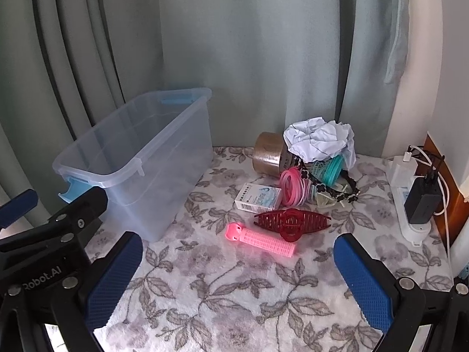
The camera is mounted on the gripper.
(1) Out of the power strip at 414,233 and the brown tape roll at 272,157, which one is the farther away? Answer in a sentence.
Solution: Checking the power strip at 414,233 against the brown tape roll at 272,157, the farther from the camera turns out to be the brown tape roll.
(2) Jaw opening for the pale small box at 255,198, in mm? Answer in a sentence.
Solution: To grasp the pale small box at 255,198, the gripper must open about 71 millimetres.
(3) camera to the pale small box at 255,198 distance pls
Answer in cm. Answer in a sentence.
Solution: The estimated depth of the pale small box at 255,198 from the camera is 37.0 centimetres.
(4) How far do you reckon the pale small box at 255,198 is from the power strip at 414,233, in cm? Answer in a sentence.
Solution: The real-world distance between the pale small box at 255,198 and the power strip at 414,233 is approximately 25.6 centimetres.
